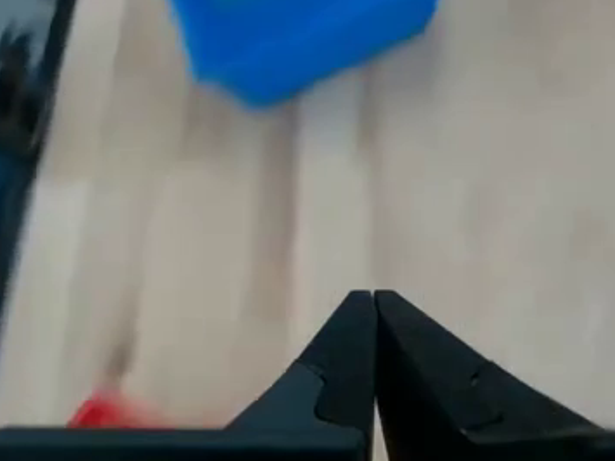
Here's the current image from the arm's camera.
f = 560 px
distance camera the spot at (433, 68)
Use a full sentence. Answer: The spot at (433, 68) has a depth from the camera of 0.331 metres.
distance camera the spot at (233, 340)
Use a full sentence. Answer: The spot at (233, 340) has a depth from the camera of 0.303 metres.
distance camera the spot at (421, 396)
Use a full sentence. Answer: The spot at (421, 396) has a depth from the camera of 0.071 metres.
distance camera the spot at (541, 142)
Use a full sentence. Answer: The spot at (541, 142) has a depth from the camera of 0.299 metres.
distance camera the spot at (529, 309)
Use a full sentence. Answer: The spot at (529, 309) has a depth from the camera of 0.271 metres.
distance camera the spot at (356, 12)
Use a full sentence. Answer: The spot at (356, 12) has a depth from the camera of 0.293 metres.
